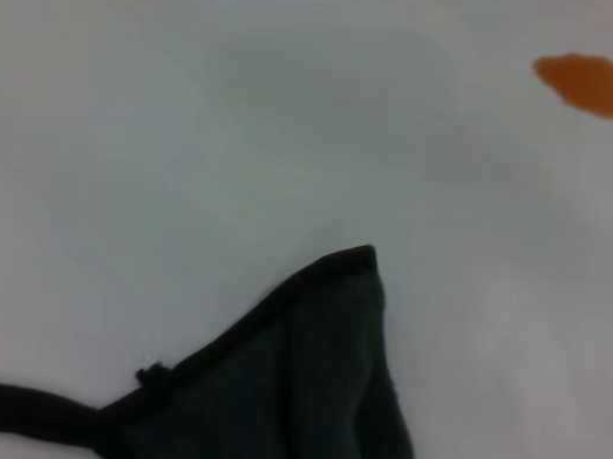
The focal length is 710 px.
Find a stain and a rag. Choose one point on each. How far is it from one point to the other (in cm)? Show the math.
Stain: at (580, 81), depth ~ 31.7 cm
Rag: at (297, 389), depth ~ 23.8 cm
Offset in the image plane ~ 17.5 cm
Depth offset = 31.7 - 23.8 = 7.9 cm
Distance = sqrt(offset in the image plane**2 + depth offset**2) = sqrt(17.5**2 + 7.9**2) = 19.2 cm
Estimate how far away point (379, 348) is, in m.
0.25
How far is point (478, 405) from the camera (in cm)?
24.6
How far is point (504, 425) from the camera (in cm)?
24.3
